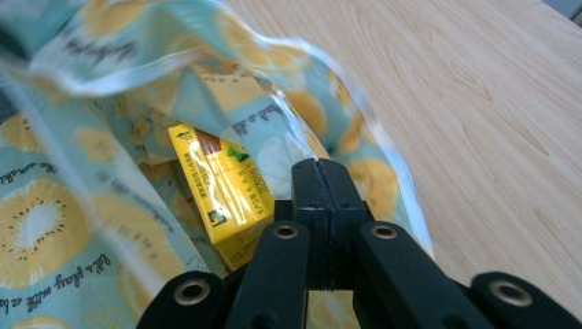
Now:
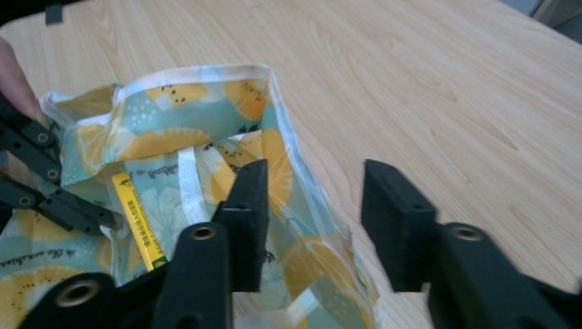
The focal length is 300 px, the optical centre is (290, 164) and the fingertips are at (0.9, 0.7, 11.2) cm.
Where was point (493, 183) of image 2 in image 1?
[521, 185]
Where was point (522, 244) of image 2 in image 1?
[543, 247]
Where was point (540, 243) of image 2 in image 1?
[561, 248]
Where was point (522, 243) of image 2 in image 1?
[543, 246]
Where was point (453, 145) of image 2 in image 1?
[484, 144]
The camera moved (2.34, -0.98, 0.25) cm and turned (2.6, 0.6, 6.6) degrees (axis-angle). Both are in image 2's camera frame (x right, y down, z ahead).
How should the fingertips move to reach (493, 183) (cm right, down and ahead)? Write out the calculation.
Same point in image 1: (521, 185)
Lens distortion: small
Without the rotation = (521, 185) rotated by (-2.6, -0.6, -6.6) degrees = (518, 172)
Shift in x = 518 - 493 = 25 px
Pixels from centre = 518 - 290 = 228 px
Depth = (focal length * move right - pixels from centre * move ahead) / shift = (300 * 2.34 - 228 * 0.25) / 25 = (702 - 57) / 25 = 645 / 25 = 25.8 cm
Right of the camera ~ 17.7 cm
Down from the camera ~ 1.6 cm
Offset = (right, down, depth) - fingertips = (17.7, 1.6, 25.8) - (0.9, 0.7, 11.2) = (16.8, 0.9, 14.6) cm
Between the fingers? no
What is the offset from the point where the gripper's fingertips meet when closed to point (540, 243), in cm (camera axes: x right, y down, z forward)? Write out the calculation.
Same point in image 1: (561, 248)
Lens distortion: small
Without the rotation = (561, 248) rotated by (-2.6, -0.6, -6.6) degrees = (567, 230)
Shift in x = 567 - 540 = 27 px
Pixels from centre = 567 - 290 = 277 px
Depth = (focal length * move right - pixels from centre * move ahead) / shift = (300 * 2.34 - 277 * 0.25) / 27 = (702 - 69.25) / 27 = 632.75 / 27 = 23.4 cm
Right of the camera ~ 19.7 cm
Down from the camera ~ 6.3 cm
Offset = (right, down, depth) - fingertips = (19.7, 6.3, 23.4) - (0.9, 0.7, 11.2) = (18.8, 5.6, 12.2) cm
Between the fingers? no
